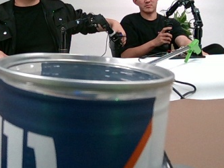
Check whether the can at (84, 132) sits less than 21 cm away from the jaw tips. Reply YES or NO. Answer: YES.
